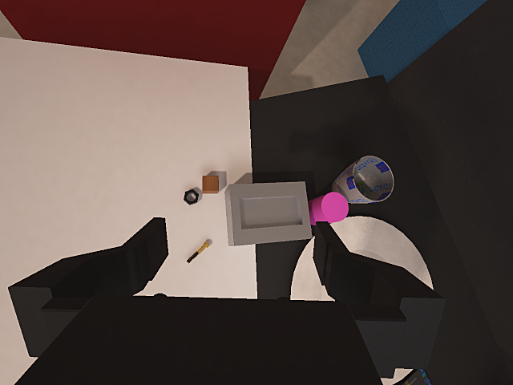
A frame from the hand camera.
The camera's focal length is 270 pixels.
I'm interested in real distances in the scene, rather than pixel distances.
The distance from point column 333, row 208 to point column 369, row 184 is 9.8 cm.
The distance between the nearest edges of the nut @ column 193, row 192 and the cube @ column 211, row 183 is 0.6 cm.
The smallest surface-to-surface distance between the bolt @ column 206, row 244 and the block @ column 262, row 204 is 2.7 cm.
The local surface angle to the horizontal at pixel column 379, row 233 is 8°.
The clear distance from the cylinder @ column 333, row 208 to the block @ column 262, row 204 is 1.4 cm.
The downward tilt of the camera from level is 72°.
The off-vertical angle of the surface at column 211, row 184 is 90°.
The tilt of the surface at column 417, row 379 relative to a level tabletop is 0°.
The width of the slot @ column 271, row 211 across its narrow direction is 4.0 cm.
